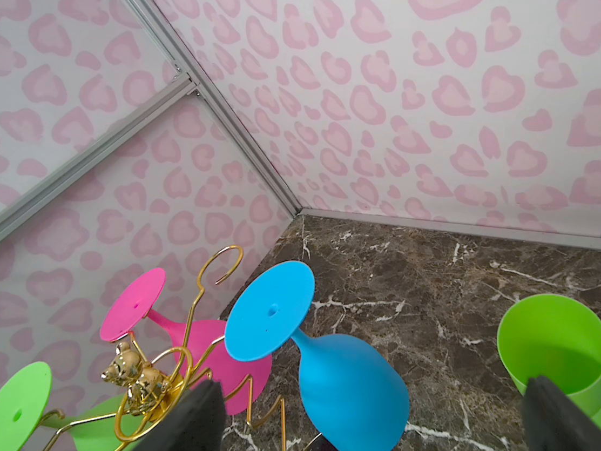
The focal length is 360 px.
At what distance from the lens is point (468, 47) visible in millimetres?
408

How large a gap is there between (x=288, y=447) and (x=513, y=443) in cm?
31.0

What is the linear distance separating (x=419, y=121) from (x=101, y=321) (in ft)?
2.31

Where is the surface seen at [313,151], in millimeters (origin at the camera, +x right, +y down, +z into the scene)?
(35, -152, 792)

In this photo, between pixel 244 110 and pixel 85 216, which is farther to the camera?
pixel 244 110

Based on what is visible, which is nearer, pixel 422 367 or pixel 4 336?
pixel 422 367

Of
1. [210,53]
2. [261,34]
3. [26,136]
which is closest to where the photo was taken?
[261,34]

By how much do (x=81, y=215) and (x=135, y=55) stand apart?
0.31m

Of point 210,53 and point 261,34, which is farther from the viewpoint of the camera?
point 210,53

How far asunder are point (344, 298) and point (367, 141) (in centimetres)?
27.7

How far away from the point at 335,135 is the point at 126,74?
0.43 meters

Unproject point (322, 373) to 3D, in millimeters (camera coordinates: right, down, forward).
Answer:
(21, 107, 296)

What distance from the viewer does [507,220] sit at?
56.6 centimetres

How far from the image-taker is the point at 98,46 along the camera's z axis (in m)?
0.75

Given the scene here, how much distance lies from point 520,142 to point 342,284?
1.313 ft

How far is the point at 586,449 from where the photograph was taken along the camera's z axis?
6.1 cm

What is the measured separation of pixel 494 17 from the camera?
36.3cm

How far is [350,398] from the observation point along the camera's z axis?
11.66 inches

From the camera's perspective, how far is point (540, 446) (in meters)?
0.08

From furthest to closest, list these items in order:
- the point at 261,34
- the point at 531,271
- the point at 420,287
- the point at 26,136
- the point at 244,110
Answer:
the point at 244,110 > the point at 26,136 > the point at 261,34 > the point at 420,287 > the point at 531,271

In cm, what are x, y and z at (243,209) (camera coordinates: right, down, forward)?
(-13.4, -4.1, 96.2)

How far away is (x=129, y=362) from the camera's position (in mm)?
301

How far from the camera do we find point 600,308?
399 millimetres
